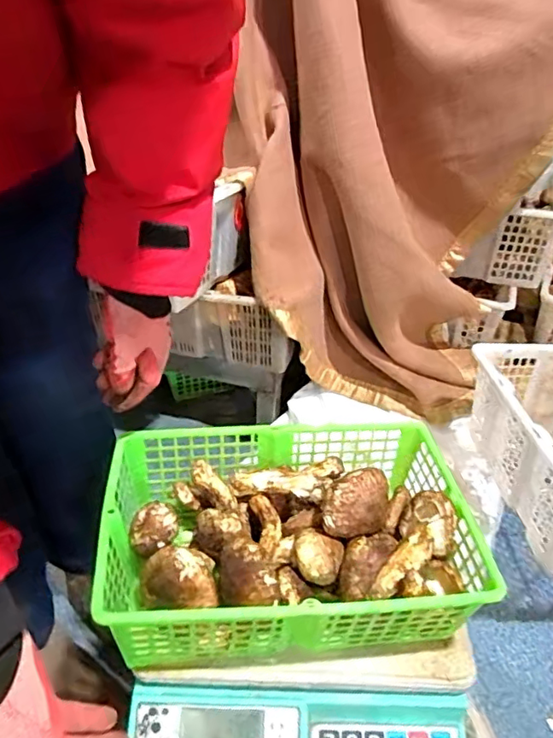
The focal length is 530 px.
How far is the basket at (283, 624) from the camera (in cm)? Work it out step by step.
Edges: (92, 588), (497, 564)
Real size ≈ 40.7 cm
Size in pixels = √((497 − 92)² + (588 − 564)²) = 406 px
Distance from the camera = focal length × real size / size in pixels = 530 × 40.7 / 406 = 53.1 cm
